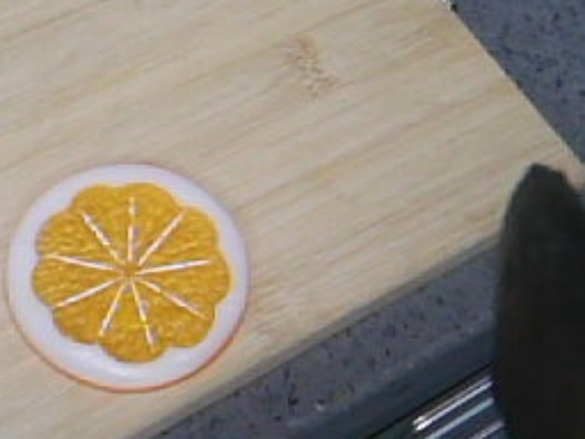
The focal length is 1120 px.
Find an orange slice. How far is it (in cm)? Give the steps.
Pixel: (131, 266)
Endpoints: (10, 277), (247, 277)
Size in pixels = 247 - 10 = 237 px
True size ≈ 5.7 cm
Depth = focal length · true size / size in pixels = 1120 · 5.7 / 237 = 26.9 cm
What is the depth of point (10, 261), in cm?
27.2
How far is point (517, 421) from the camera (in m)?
0.104
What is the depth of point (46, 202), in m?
0.281
